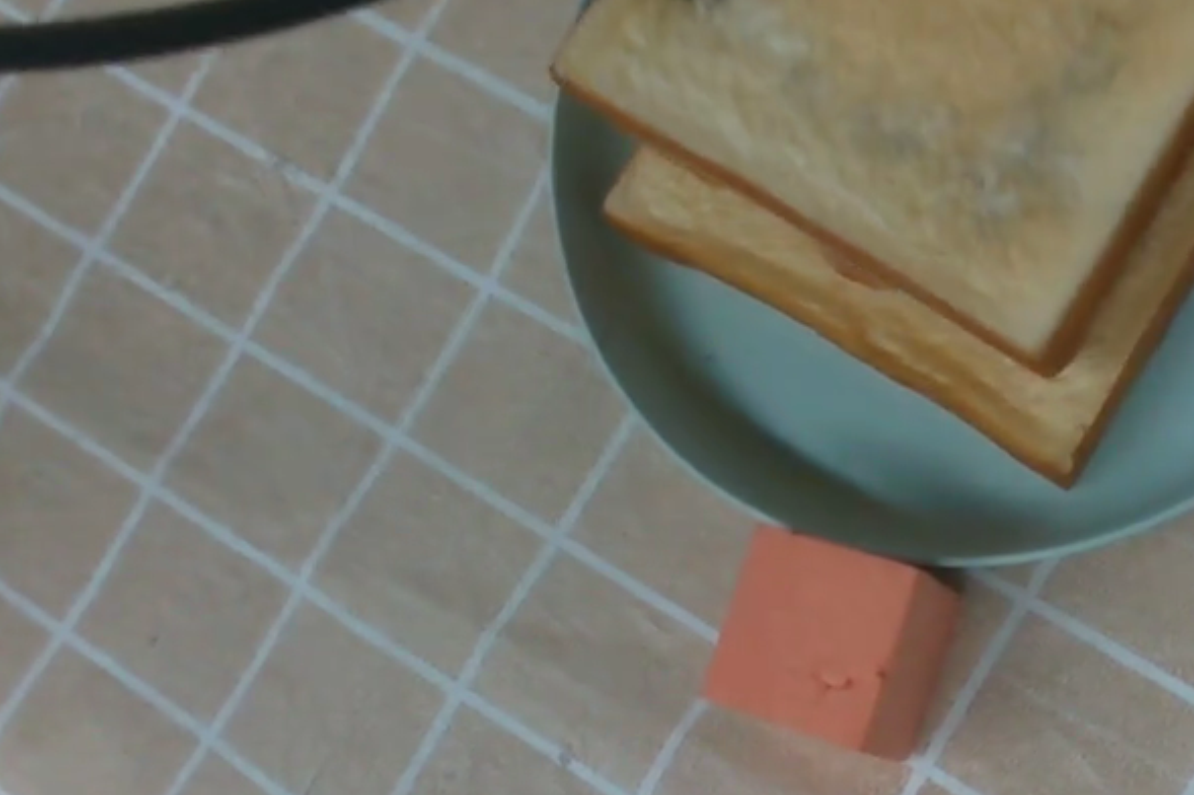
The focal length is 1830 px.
Q1. Should the camera pan left to bring the plate at <832, 453> to the centre of the shot?
[a] no [b] yes
A1. a

Q2. With pixel x increasing to the right, is the image centre's x minus the plate at <832, 453>'s x-coordinate positive or negative?
[a] positive [b] negative
A2. b

